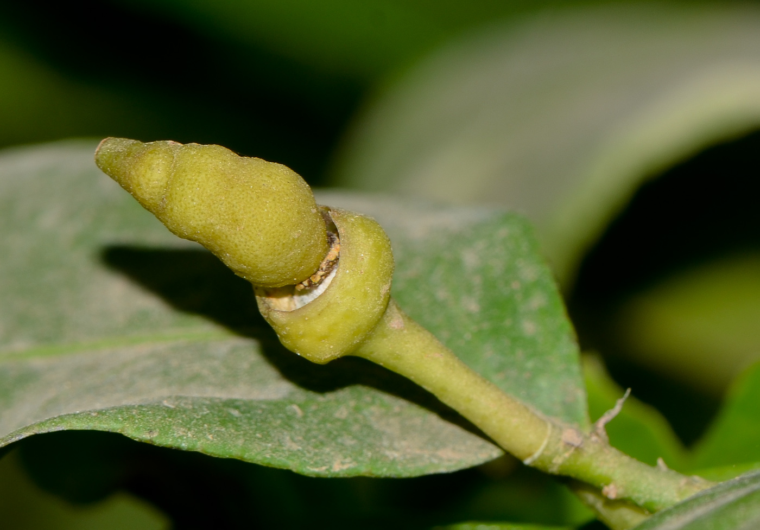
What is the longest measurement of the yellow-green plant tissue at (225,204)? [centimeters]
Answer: 1.5
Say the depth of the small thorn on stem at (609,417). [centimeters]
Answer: 8.8
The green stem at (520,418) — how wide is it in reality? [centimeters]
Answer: 0.3
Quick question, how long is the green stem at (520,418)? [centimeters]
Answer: 2.3
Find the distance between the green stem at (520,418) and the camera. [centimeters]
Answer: 8.6
